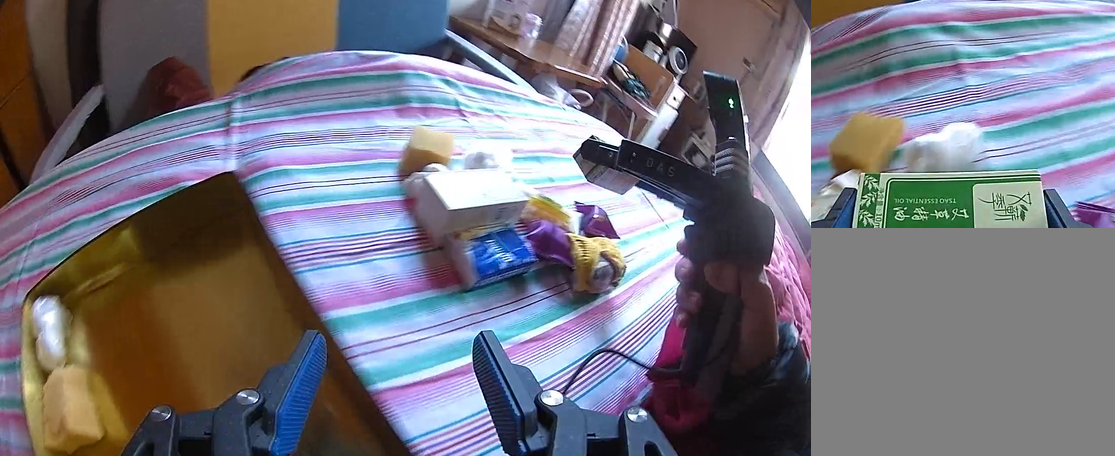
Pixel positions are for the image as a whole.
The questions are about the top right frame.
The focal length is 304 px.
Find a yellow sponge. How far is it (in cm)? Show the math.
Position in the image: (865, 144)
Opposite edges: (828, 146), (902, 139)
Size in the image = √((902 - 828)² + (146 - 139)²) = 74 px
Physical size ≈ 7.4 cm
Depth = focal length · physical size / size in the image = 304 · 7.4 / 74 = 30.4 cm
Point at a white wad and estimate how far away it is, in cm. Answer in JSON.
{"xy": [946, 146], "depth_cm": 26.6}
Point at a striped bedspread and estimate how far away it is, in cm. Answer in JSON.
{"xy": [1099, 102], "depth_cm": 31.2}
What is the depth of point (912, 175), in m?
0.114
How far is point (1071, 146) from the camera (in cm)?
27.9
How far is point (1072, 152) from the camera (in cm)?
27.4
